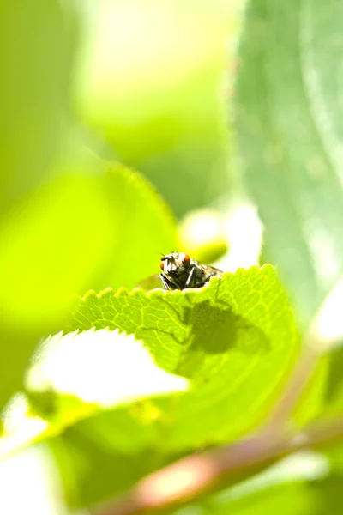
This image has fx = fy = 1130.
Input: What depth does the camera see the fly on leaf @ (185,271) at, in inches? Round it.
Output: 5
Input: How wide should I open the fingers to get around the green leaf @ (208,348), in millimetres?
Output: 24
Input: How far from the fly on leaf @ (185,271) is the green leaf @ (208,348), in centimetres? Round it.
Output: 2
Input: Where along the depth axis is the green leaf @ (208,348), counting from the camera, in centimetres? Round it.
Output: 12
